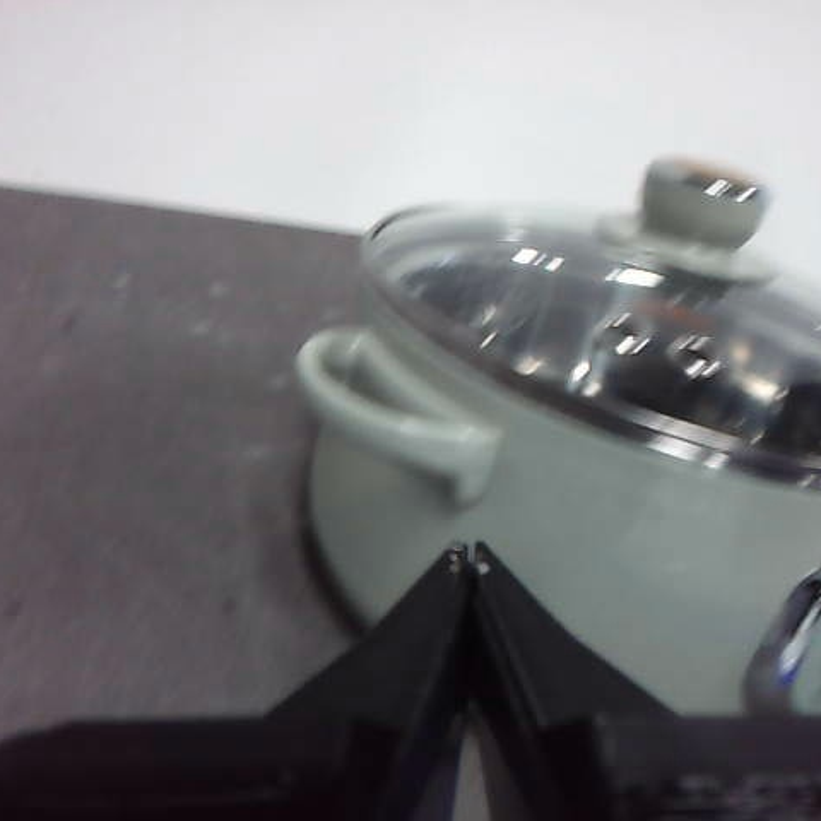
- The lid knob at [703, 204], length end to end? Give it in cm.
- Best guess, 4.2 centimetres.
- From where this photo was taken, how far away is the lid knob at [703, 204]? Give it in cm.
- It's 27.0 centimetres away.
